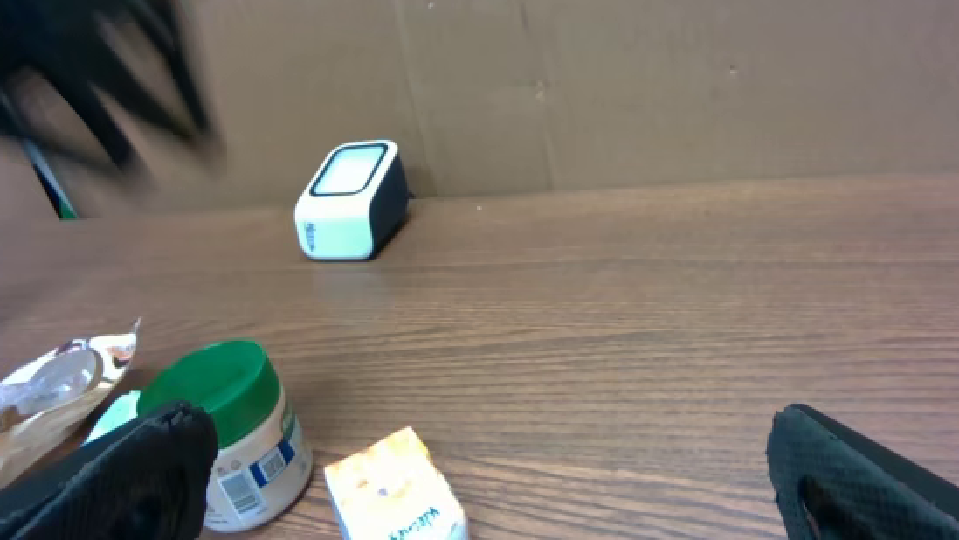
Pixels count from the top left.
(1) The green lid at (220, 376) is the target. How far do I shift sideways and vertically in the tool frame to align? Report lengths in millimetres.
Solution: 149 to the left; 126 down
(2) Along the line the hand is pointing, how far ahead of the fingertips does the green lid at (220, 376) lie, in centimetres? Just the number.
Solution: 16.4
